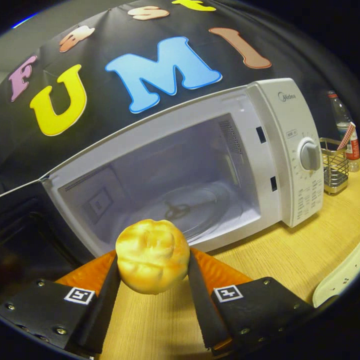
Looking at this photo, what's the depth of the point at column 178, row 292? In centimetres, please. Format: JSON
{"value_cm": 17.4}
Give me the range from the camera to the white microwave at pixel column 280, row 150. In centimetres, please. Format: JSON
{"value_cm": 17.3}
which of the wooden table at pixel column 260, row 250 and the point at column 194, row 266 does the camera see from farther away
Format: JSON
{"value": "wooden table at pixel column 260, row 250"}
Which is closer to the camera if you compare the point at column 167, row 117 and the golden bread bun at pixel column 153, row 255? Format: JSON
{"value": "golden bread bun at pixel column 153, row 255"}
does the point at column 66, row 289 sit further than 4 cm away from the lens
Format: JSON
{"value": true}
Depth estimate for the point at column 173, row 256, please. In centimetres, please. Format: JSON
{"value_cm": 11.0}
